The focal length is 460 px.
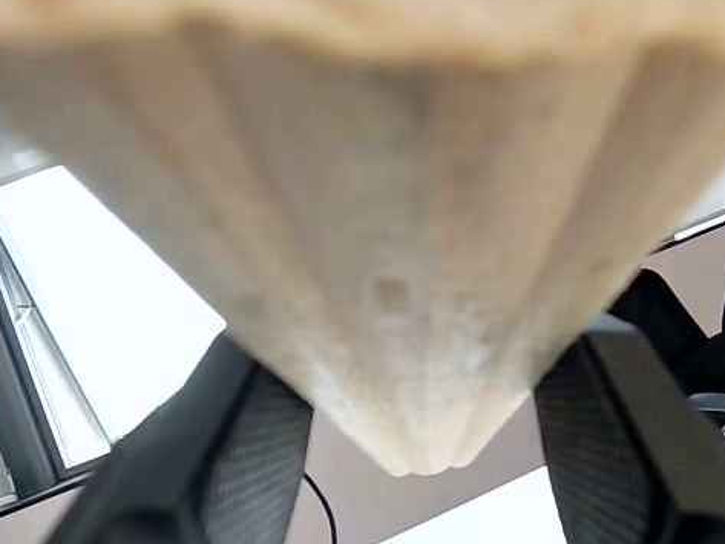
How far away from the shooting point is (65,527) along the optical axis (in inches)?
2.07

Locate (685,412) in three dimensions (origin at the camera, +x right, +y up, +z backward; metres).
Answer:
(0.042, -0.018, -0.056)

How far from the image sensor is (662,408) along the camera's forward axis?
0.06 metres

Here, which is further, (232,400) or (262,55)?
(232,400)

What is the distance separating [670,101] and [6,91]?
0.06m

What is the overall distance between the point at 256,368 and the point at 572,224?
4.8cm

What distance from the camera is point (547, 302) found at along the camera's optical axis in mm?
61

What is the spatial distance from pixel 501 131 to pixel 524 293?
0.081ft

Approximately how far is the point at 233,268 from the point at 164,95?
21 millimetres

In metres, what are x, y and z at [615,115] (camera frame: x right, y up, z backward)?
(0.023, 0.014, -0.041)

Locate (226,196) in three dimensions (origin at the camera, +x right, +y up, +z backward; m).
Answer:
(-0.014, 0.008, -0.050)

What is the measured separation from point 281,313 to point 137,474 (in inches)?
0.98

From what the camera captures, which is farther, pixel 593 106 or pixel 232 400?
pixel 232 400

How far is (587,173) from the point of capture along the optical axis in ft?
0.15

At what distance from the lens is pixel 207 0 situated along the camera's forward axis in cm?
4.1

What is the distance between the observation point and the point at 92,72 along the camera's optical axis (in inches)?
1.73

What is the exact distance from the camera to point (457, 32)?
3.8 centimetres

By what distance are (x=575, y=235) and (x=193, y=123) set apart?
0.04 m

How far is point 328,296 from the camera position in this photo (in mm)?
60

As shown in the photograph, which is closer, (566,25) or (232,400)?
(566,25)

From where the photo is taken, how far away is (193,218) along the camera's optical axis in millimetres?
52
